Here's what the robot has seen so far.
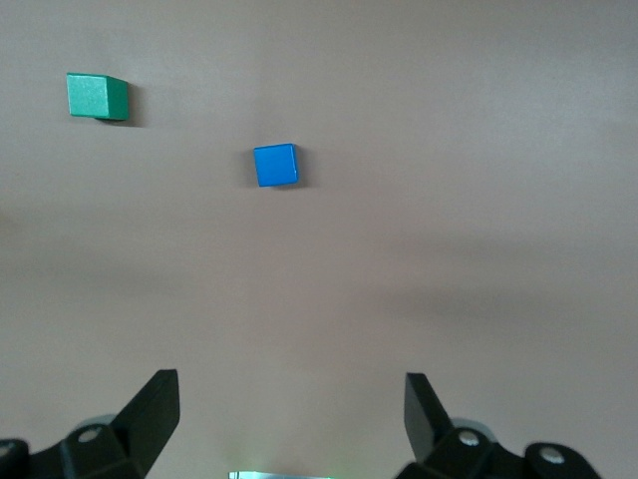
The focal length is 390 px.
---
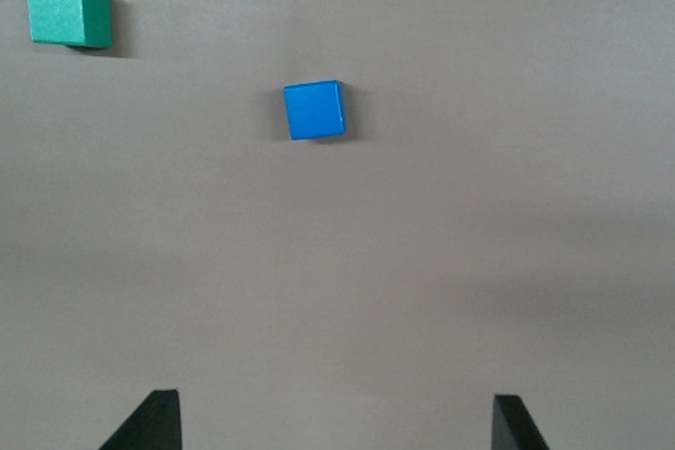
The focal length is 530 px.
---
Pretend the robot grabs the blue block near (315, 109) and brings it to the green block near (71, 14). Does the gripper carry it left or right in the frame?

left

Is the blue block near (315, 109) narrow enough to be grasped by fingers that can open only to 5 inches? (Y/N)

Y

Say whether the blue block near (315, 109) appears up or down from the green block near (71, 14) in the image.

down

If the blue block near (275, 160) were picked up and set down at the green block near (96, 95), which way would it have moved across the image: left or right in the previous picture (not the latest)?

left

